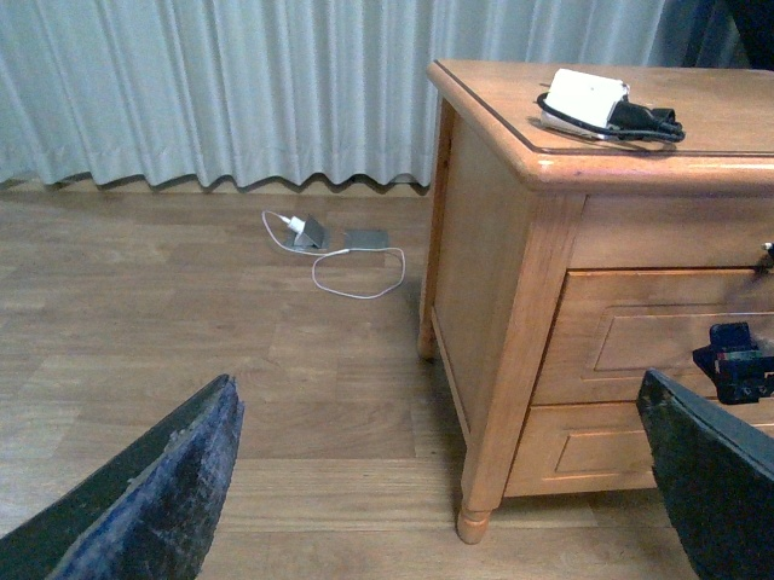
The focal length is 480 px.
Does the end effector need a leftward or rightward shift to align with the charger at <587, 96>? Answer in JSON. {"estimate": "right"}
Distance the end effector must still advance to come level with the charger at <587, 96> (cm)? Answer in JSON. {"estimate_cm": 26.6}
